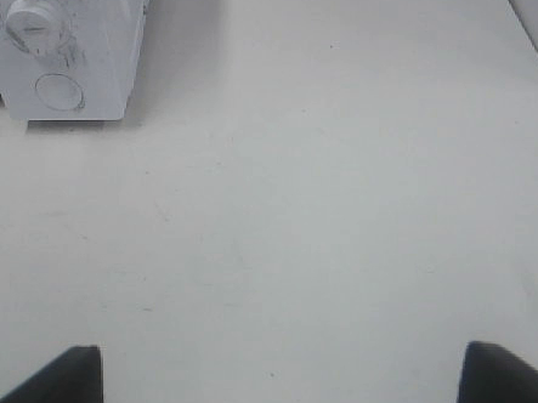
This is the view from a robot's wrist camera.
Measured across, the smaller round button at (58, 92) comes to 3.5 centimeters.
